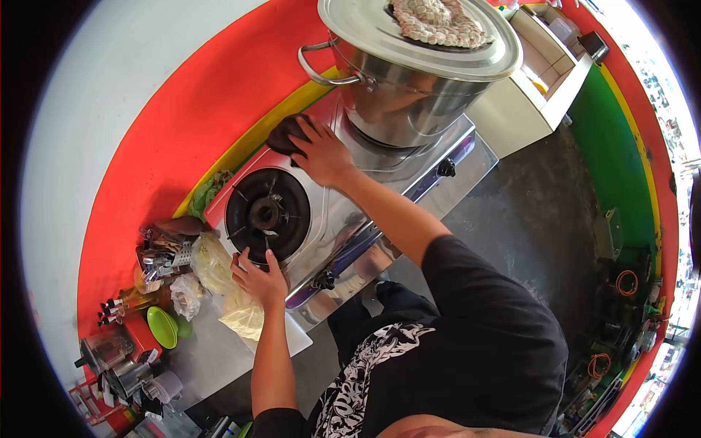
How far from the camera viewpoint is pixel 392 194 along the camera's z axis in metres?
0.403

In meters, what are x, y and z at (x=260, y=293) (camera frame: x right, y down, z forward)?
(-0.231, 0.159, 0.443)

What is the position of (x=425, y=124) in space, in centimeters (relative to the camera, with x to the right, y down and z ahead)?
(12.9, -20.5, 42.9)

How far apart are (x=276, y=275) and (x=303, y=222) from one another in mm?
134

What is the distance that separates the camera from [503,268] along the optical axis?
1354mm

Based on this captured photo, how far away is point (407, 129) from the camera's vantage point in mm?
458

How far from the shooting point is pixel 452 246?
328 mm

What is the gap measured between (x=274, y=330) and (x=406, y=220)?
0.333 meters

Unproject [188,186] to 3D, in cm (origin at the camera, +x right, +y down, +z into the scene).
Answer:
(-49.2, -10.0, 47.9)

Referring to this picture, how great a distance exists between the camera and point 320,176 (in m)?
0.457

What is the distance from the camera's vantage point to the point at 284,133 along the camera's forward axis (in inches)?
19.22

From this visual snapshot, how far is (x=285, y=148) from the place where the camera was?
48.1 centimetres

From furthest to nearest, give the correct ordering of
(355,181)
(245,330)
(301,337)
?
1. (301,337)
2. (245,330)
3. (355,181)

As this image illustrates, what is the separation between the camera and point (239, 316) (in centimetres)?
46.4

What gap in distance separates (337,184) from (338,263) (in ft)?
0.631

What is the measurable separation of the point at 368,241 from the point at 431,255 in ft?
0.689

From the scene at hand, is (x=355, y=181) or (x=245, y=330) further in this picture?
(x=245, y=330)

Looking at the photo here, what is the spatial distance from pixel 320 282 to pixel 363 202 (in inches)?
9.09

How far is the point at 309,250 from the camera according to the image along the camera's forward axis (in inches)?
19.56

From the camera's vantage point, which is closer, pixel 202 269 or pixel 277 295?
pixel 277 295

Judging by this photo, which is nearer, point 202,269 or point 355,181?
point 355,181

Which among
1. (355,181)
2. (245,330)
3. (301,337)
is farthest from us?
(301,337)

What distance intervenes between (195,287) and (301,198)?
1.593ft
